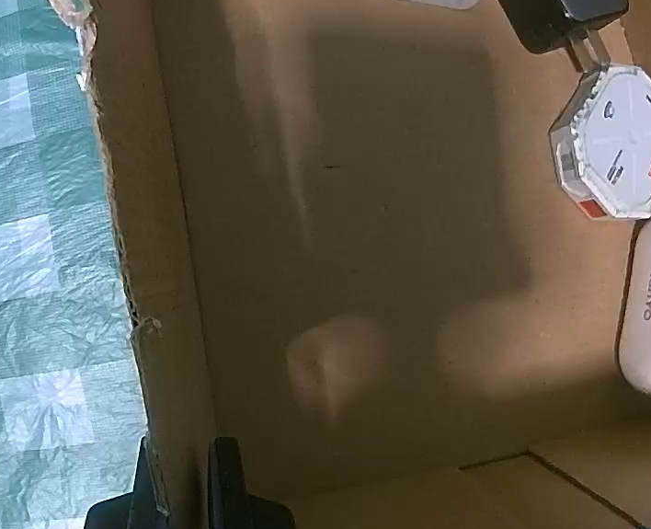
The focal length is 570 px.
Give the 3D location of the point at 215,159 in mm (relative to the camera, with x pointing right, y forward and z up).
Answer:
(-39, 199, 38)

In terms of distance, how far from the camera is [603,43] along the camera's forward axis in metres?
0.23

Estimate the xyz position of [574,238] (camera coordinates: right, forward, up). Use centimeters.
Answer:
(10.7, 22.5, 1.2)

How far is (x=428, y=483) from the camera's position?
20.3 cm

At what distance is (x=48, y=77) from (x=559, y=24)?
0.653ft

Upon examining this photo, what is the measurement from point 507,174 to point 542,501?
0.404ft

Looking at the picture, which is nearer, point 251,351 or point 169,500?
point 169,500

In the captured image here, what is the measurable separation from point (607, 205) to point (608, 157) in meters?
0.02

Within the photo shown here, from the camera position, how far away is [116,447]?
0.19 metres

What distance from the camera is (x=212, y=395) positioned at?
0.645 ft

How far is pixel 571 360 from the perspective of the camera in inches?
8.81

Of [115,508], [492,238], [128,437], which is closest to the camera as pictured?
[115,508]

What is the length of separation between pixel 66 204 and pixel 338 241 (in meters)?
0.10

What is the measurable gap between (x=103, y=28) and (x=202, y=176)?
0.338 feet

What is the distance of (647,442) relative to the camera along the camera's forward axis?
0.20 metres

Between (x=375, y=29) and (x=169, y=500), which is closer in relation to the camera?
(x=169, y=500)

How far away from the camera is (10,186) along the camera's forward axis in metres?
0.19

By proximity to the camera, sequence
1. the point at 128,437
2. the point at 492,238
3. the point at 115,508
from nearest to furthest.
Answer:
the point at 115,508 < the point at 128,437 < the point at 492,238

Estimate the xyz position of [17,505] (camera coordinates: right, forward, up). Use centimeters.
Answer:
(-11.9, 18.5, -9.7)

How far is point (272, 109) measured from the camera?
20.3cm

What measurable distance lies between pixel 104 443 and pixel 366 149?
0.487 ft

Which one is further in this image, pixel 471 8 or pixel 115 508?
pixel 471 8

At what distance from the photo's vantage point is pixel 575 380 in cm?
22.4
